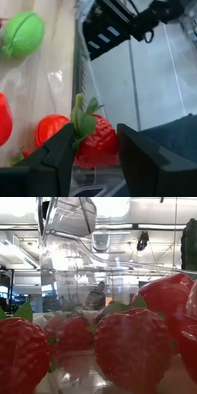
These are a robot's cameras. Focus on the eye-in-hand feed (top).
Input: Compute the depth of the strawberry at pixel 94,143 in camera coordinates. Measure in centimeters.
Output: Approx. 9.7 cm.
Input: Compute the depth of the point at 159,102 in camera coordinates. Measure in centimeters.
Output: Approx. 292.7 cm.
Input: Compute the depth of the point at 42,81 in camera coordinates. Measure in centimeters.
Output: Approx. 27.5 cm.
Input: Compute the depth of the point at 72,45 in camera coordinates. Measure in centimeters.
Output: Approx. 35.6 cm.
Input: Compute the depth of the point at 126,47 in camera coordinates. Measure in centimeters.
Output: Approx. 274.2 cm.
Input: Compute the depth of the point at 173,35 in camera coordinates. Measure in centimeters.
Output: Approx. 478.3 cm.
